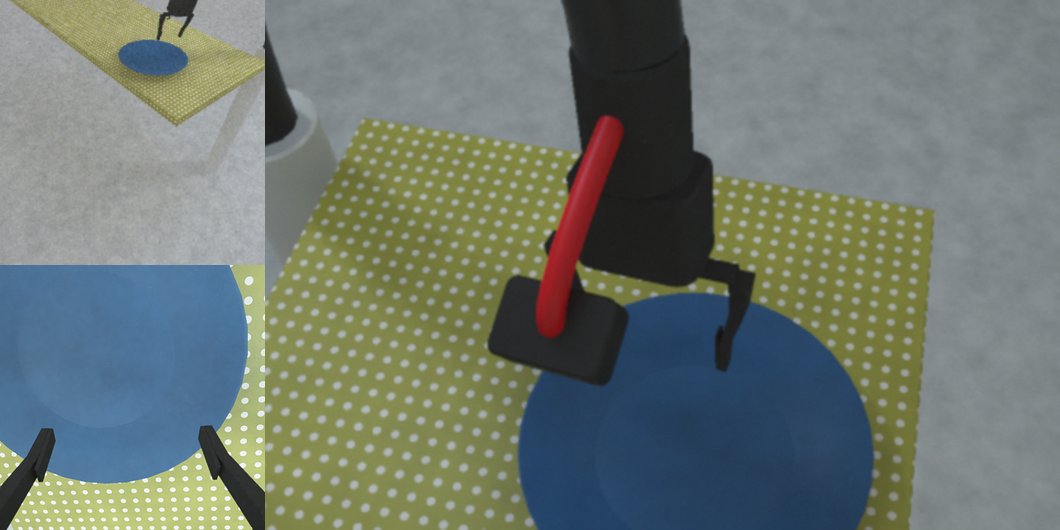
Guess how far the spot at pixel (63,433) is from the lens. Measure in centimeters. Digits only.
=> 25.7
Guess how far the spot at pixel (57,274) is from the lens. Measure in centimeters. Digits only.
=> 20.3
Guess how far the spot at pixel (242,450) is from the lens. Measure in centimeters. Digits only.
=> 25.8
